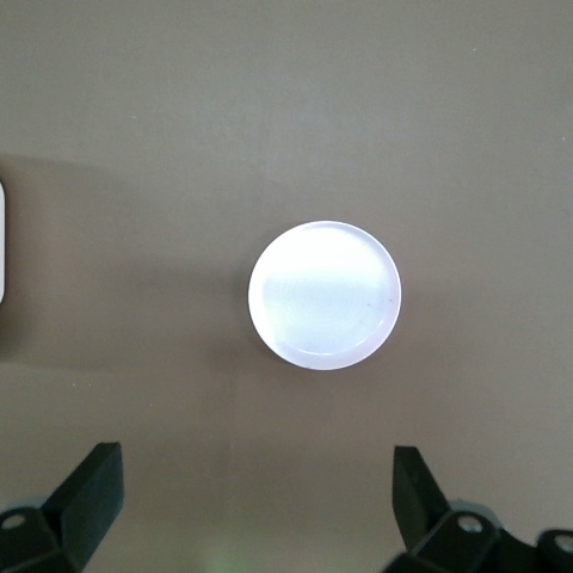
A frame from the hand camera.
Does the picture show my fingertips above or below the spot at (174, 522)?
above

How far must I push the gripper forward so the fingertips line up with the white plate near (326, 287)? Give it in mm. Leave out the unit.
414

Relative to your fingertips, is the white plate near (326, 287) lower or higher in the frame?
higher

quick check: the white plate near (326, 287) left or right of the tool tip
right

